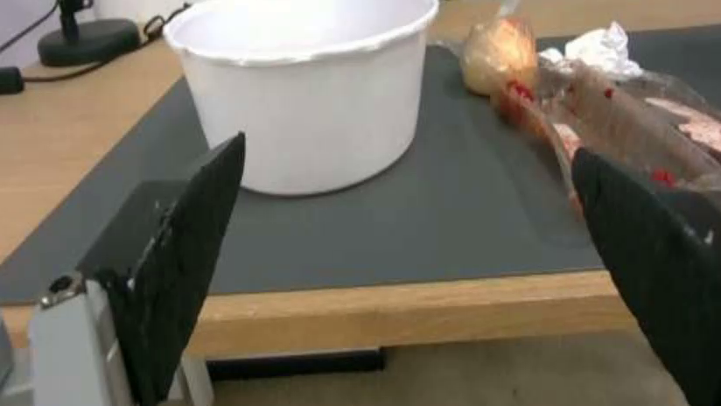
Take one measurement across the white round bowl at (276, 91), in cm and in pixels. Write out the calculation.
Actual size ≈ 17.8 cm
Opposite edges: (195, 104), (421, 69)
Apparent size = √((421 − 195)² + (104 − 69)²) = 229 px
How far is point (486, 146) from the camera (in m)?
0.38
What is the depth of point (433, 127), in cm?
41.6
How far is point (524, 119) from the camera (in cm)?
39.2
